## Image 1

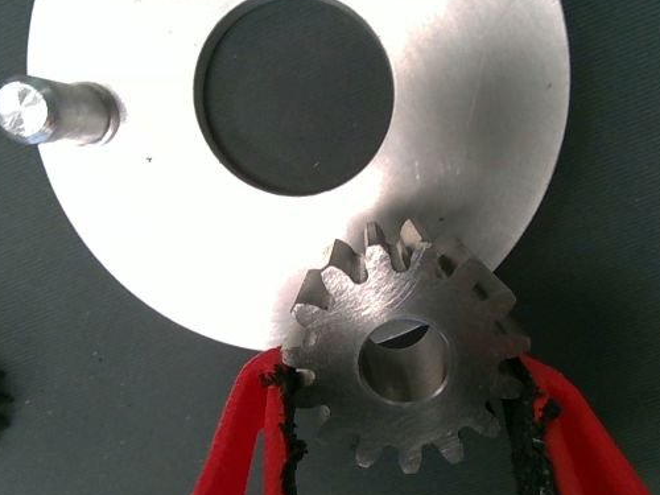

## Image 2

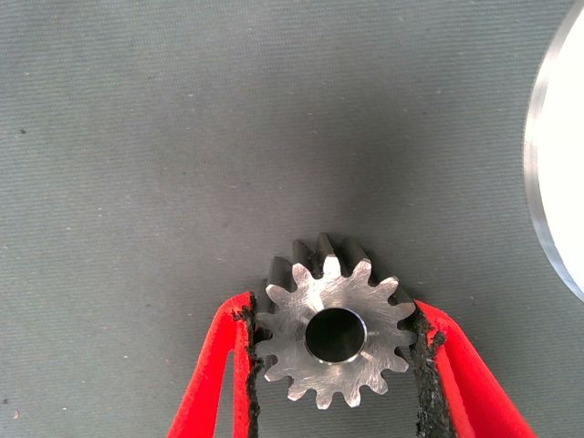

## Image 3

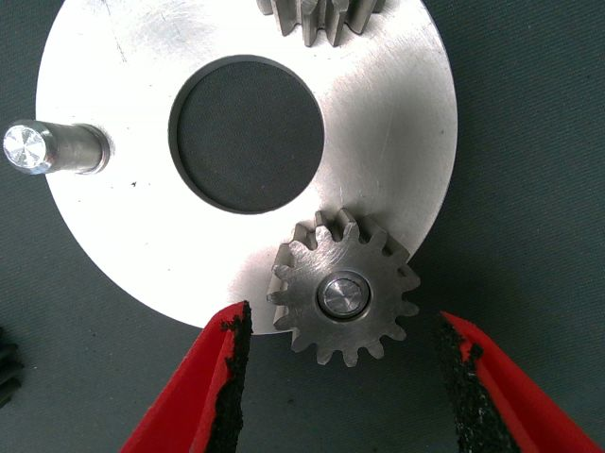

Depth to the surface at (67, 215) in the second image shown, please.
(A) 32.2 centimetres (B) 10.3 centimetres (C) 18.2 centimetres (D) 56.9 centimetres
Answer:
(B)
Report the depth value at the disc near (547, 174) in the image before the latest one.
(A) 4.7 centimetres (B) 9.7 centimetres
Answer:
(B)
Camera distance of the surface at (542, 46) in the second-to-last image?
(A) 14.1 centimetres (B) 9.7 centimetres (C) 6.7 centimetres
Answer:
(B)
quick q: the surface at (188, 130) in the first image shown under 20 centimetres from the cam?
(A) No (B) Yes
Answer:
(B)
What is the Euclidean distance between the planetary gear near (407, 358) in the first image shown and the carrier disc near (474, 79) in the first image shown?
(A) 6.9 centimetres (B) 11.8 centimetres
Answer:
(A)
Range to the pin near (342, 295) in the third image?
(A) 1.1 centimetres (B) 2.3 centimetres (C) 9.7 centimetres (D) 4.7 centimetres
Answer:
(C)
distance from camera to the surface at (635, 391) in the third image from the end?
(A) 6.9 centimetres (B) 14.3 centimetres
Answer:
(B)
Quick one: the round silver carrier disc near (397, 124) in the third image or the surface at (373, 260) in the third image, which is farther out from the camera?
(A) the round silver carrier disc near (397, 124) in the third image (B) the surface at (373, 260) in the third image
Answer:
(A)
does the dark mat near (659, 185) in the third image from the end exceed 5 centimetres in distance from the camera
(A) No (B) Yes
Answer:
(B)
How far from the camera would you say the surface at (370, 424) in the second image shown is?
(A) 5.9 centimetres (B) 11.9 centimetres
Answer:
(B)
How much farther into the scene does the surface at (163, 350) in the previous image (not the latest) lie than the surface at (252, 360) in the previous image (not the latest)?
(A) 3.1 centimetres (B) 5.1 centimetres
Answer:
(A)
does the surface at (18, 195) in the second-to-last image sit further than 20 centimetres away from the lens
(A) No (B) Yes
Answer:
(A)
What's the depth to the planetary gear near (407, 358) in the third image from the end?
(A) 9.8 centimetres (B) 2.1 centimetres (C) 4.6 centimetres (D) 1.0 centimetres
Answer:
(A)
